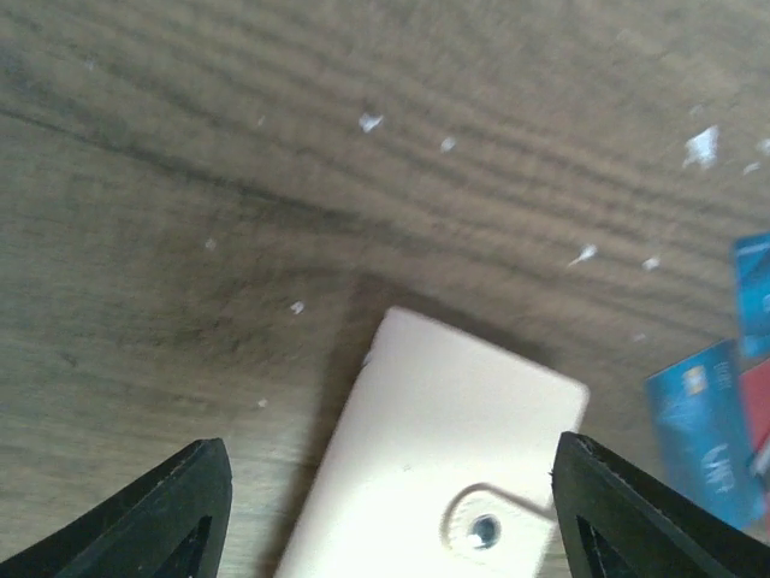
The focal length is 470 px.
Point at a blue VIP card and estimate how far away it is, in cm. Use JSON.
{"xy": [752, 249], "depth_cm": 21.0}
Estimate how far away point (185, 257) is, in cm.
13.0
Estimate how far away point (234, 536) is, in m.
0.135
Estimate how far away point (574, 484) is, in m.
0.080
